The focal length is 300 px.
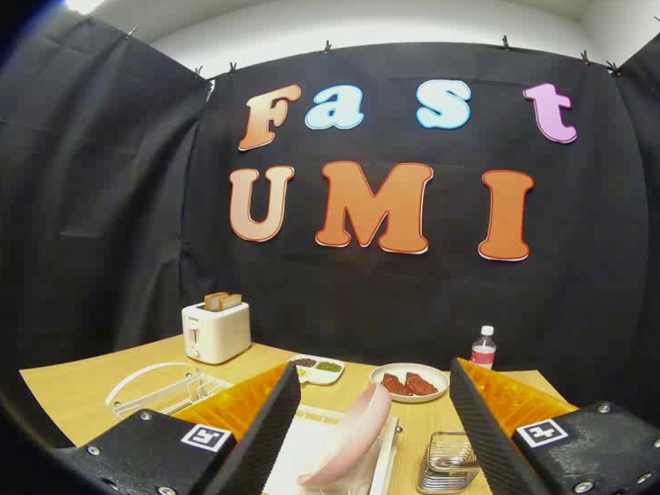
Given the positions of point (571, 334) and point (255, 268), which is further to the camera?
point (255, 268)

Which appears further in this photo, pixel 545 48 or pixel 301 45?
pixel 301 45

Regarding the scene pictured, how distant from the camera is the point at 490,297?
0.729 m

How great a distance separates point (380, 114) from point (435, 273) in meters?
0.620

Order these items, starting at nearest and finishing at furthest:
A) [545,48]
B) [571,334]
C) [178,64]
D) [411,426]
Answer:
1. [411,426]
2. [571,334]
3. [545,48]
4. [178,64]

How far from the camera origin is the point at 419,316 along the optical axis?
2.616 feet

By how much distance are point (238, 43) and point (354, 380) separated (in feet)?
6.207

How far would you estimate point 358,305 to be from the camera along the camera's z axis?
865mm

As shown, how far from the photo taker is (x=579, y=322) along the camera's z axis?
24.01 inches

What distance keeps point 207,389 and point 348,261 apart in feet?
1.873

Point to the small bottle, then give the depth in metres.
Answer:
[483,348], 0.561 metres

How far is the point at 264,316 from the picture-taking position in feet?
3.226

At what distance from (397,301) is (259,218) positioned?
0.565 m

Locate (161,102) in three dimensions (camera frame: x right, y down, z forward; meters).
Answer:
(-0.749, -0.690, 0.960)

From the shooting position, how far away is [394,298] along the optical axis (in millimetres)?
828

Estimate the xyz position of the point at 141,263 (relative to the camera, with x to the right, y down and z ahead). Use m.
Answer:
(-0.738, 0.072, 0.975)

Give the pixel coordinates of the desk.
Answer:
(84, 395)

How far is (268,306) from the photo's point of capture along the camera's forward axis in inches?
38.58

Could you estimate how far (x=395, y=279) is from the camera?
2.729 feet
